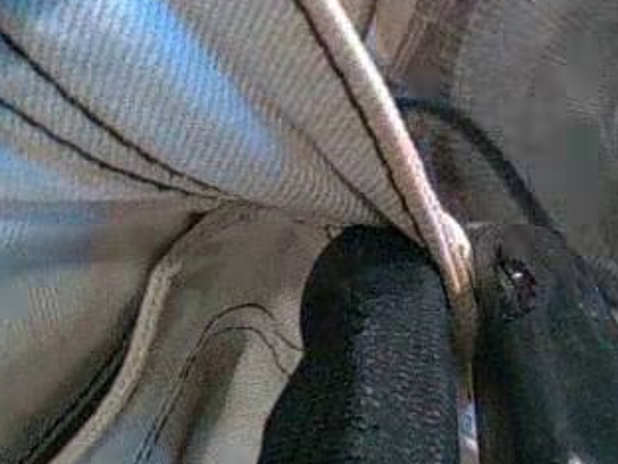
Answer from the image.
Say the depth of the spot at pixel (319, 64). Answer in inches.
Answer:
Roughly 2.6 in
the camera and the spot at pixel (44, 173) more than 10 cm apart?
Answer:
No
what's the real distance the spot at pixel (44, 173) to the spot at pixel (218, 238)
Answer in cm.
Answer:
Roughly 3.3 cm
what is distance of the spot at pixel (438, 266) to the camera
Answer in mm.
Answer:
Roughly 76 mm
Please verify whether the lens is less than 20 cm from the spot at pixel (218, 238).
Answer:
Yes
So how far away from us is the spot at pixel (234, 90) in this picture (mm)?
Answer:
Roughly 69 mm
